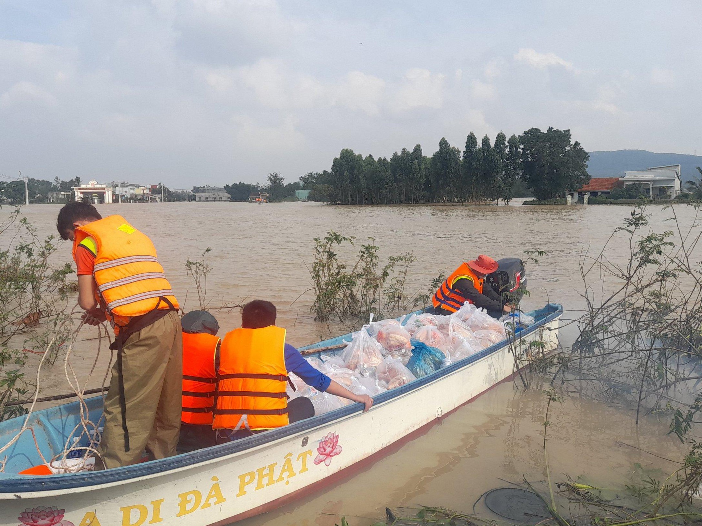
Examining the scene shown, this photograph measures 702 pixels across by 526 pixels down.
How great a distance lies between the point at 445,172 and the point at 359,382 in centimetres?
5064

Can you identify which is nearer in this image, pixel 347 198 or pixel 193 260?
pixel 193 260

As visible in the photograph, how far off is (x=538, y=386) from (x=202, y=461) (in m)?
4.01

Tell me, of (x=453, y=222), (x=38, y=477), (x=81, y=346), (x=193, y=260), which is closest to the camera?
(x=38, y=477)

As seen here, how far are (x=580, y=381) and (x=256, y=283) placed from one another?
23.7 feet

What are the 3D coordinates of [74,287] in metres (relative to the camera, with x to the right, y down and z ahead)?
(-5.20, 0.45, 9.45)

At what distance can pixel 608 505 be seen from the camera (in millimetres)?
3264

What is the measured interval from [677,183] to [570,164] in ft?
58.2

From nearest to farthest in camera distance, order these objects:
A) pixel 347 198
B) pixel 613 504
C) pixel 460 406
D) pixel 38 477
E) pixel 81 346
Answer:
pixel 38 477, pixel 613 504, pixel 460 406, pixel 81 346, pixel 347 198

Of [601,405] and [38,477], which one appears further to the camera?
[601,405]

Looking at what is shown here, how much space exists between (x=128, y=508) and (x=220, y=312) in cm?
595

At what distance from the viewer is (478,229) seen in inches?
940

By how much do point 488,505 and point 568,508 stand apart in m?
0.53

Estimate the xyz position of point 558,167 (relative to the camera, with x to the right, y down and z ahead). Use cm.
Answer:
(2082, -963, 5047)

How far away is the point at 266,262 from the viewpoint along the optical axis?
1432cm

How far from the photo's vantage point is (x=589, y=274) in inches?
463

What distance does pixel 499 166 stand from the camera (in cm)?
4906

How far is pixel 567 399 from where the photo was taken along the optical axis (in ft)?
17.3

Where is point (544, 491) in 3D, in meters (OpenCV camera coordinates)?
(1.41, 1.66, 3.64)

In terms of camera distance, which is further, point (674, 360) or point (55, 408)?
point (674, 360)

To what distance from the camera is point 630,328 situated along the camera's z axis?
5172mm

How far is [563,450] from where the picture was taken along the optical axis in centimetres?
423

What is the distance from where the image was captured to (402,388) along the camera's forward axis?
3992 millimetres
